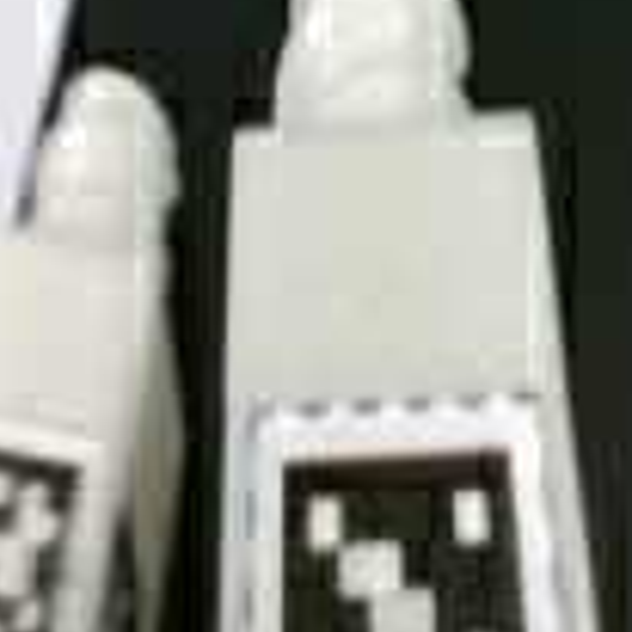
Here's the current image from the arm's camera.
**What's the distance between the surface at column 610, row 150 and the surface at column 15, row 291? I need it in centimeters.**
Approx. 11.3 centimeters.

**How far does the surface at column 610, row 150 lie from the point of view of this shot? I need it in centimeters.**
Approx. 18.9 centimeters.

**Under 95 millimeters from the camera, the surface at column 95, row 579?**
No.

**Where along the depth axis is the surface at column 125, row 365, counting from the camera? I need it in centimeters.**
Approx. 14.0 centimeters.

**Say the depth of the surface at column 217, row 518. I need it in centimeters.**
Approx. 16.4 centimeters.

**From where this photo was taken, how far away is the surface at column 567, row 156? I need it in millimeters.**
Approx. 189 millimeters.

